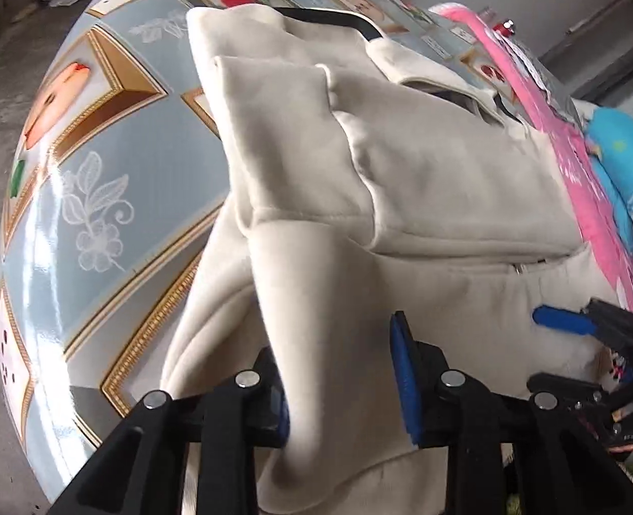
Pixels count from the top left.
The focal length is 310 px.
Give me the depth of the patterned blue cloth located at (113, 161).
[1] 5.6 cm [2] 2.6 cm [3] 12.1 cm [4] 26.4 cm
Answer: [3] 12.1 cm
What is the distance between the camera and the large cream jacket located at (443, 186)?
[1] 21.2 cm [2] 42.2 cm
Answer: [1] 21.2 cm
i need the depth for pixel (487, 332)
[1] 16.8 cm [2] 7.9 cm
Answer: [1] 16.8 cm
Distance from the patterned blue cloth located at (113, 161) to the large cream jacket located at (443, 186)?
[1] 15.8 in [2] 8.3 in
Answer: [2] 8.3 in
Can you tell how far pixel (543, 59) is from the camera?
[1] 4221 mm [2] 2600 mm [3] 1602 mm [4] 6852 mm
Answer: [3] 1602 mm
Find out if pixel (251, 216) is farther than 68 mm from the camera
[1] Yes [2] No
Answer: [1] Yes
